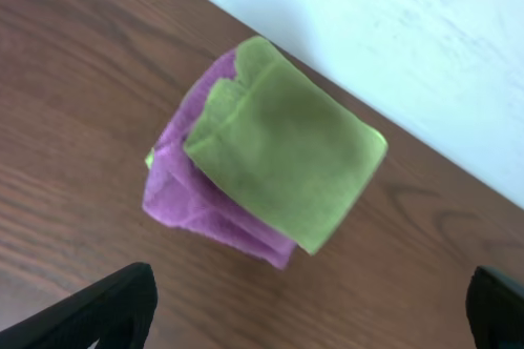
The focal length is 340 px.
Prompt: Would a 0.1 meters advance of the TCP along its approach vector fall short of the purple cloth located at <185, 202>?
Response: Yep.

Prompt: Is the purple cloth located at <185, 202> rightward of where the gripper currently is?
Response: Nope.

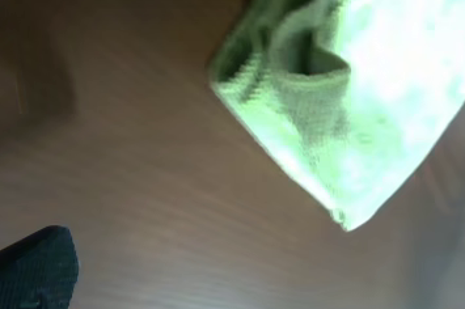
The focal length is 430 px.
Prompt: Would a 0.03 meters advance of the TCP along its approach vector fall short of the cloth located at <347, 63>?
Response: Yep.

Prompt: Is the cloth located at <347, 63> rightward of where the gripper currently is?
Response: Yep.

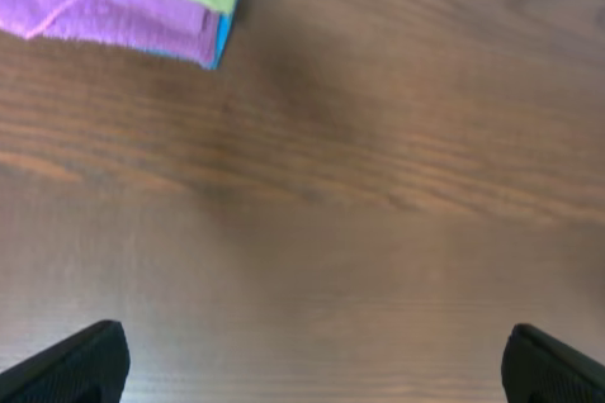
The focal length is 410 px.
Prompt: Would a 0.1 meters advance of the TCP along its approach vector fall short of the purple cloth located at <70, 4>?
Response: Yep.

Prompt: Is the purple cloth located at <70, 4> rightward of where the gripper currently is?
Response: Nope.

